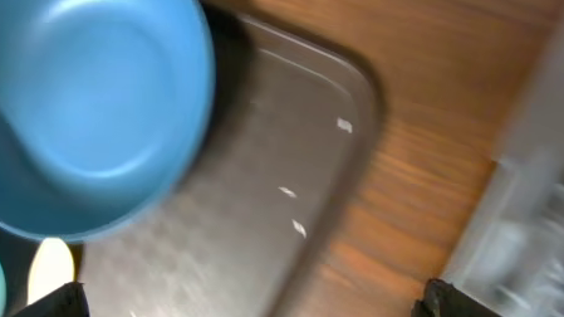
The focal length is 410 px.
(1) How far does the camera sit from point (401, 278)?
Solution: About 266 millimeters from the camera.
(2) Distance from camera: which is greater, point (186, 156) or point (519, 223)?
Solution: That would be point (186, 156).
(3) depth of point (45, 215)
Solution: Looks like 273 millimeters.
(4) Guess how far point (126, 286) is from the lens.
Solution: Roughly 284 millimeters from the viewpoint.
